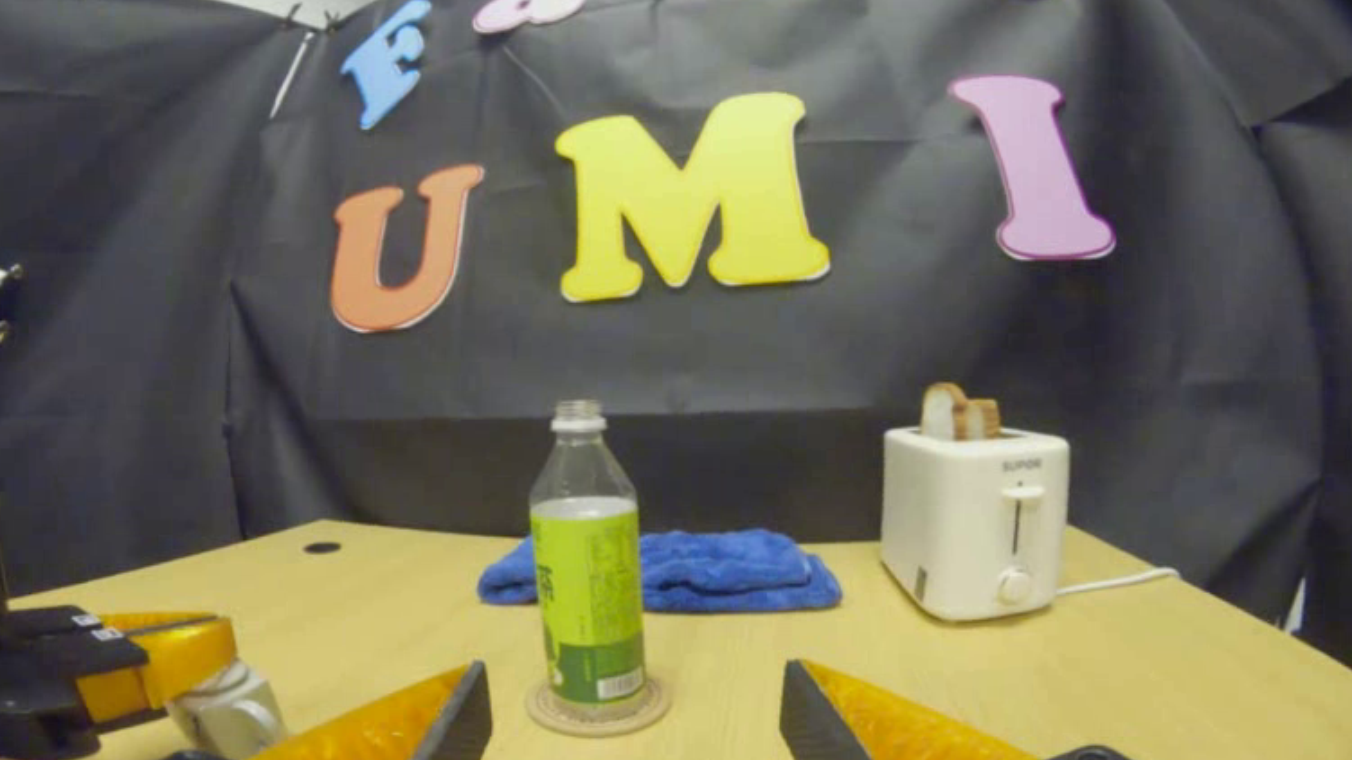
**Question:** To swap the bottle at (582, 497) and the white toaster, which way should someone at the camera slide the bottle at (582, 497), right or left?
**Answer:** right

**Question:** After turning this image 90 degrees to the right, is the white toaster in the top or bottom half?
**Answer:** bottom

